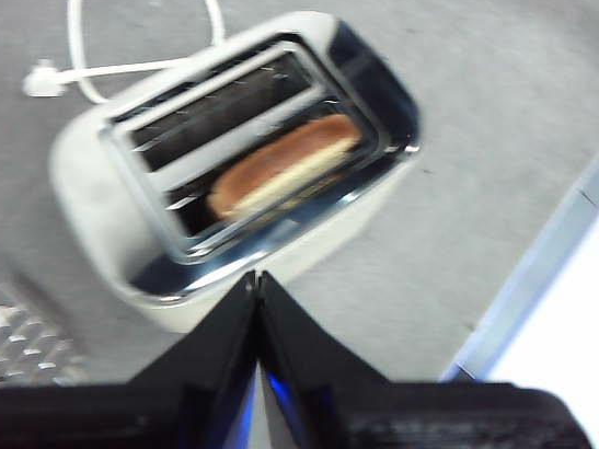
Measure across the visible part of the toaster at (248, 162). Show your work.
True size ≈ 25.1 cm
Endpoints: (81, 247), (402, 86)
Size in pixels = √((402 − 81)² + (247 − 86)²) = 359 px
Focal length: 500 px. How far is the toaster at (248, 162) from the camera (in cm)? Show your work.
Depth = focal length × true size / size in pixels = 500 × 25.1 / 359 = 35.0 cm
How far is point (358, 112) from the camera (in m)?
0.362
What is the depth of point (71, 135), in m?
0.338
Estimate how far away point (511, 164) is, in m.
0.544
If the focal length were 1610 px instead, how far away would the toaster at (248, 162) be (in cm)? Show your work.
Depth = focal length × true size / size in pixels = 1610 × 25.1 / 359 = 112.6 cm
